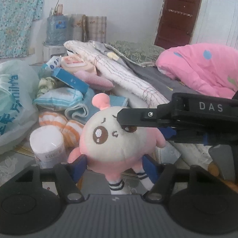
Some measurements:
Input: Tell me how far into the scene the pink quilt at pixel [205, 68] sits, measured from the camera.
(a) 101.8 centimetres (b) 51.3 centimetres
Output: (b)
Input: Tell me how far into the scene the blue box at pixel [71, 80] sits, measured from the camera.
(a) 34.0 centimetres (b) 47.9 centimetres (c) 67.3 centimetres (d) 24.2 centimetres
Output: (d)
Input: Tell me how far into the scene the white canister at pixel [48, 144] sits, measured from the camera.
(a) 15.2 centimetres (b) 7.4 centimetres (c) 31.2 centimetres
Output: (a)
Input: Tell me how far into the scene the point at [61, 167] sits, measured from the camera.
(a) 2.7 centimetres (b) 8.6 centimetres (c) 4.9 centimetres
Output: (b)
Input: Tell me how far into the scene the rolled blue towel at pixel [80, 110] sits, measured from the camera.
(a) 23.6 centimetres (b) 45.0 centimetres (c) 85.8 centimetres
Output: (a)
